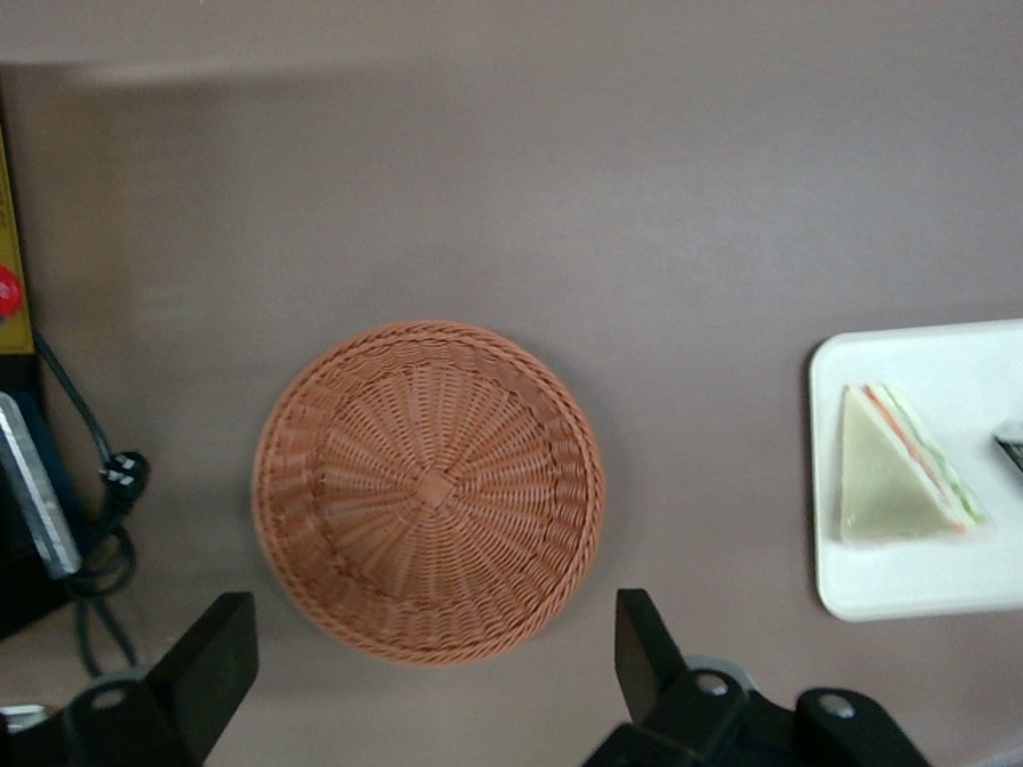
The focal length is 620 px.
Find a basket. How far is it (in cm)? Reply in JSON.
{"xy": [427, 483], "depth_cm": 55.7}
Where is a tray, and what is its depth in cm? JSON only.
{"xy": [956, 371], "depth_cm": 56.5}
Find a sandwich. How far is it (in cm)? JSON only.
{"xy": [903, 491], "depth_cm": 57.2}
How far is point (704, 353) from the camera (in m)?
0.56
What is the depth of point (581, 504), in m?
0.53
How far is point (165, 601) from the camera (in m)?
0.57
